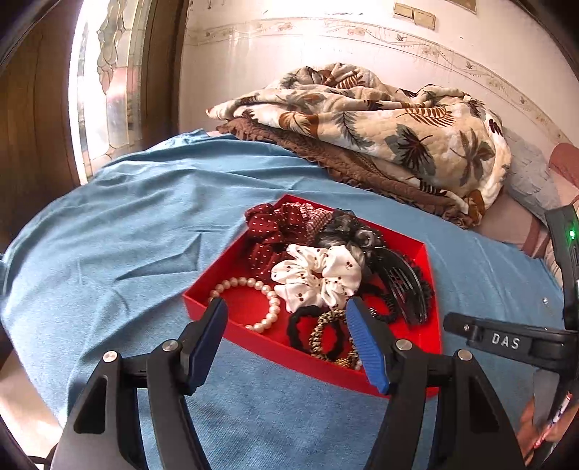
depth of the spot at (340, 263)
(in meters) A rough figure will do. Answer in a sentence.
The spot at (340, 263) is at a depth of 0.20 meters.
Let me know the depth of the spot at (311, 219). (in meters) A rough figure will do. Answer in a sentence.
The spot at (311, 219) lies at roughly 0.30 meters from the camera.
Estimate the camera's range to the spot at (133, 203). (in meters) A rough figure will do. Answer in a sentence.
Measured from the camera, the spot at (133, 203) is 0.32 meters away.
